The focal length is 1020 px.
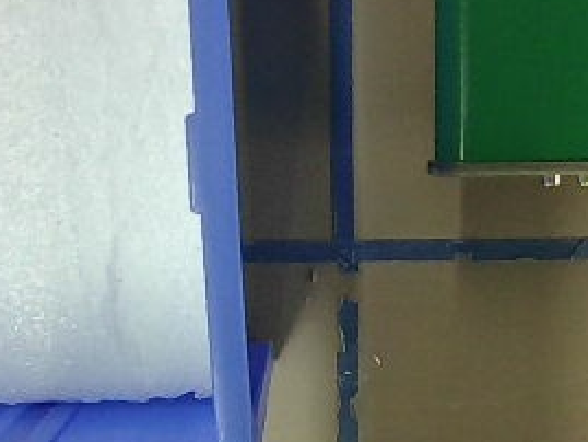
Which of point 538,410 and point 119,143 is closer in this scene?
point 119,143

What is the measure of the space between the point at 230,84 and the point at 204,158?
0.93 inches

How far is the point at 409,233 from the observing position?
45.1 centimetres

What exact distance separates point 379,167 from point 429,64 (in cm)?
4.8

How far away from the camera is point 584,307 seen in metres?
0.455

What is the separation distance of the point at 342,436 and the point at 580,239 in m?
0.141

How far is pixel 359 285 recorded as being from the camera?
0.456 metres

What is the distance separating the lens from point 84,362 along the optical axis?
42.9 cm

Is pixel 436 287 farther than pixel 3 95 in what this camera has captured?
Yes

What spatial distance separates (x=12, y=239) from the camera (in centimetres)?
42.2

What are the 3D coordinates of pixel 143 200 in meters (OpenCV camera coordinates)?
(-0.061, -0.008, 0.418)

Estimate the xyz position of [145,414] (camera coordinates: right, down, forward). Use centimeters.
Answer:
(-6.2, 8.0, 42.2)

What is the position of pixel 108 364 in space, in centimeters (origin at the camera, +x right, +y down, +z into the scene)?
(-7.8, 6.0, 42.9)

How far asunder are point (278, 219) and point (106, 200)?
77 millimetres

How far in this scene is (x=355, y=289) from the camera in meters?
0.457

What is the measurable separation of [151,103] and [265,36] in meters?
0.060

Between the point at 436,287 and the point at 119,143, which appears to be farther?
the point at 436,287

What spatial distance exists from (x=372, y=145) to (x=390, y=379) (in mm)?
107

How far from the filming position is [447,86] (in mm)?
374

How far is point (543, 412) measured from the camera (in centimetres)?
46.5

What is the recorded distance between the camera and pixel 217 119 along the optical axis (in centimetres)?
31.1
